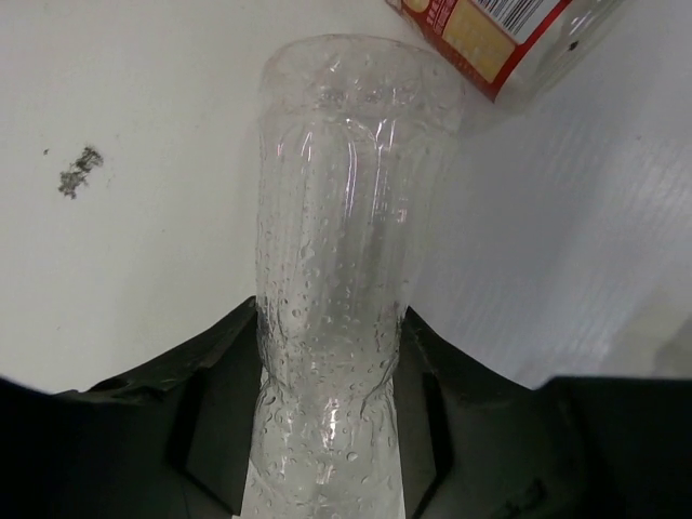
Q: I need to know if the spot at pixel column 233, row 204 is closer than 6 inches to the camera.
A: No.
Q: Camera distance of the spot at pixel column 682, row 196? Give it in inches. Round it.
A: About 6 inches.
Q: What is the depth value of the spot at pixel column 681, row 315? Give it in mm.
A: About 159 millimetres.
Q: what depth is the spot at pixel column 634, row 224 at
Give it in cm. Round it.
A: About 16 centimetres.
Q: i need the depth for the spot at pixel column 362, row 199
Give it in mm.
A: About 154 millimetres.
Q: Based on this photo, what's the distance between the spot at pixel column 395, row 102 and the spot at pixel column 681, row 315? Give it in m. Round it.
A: About 0.13 metres.
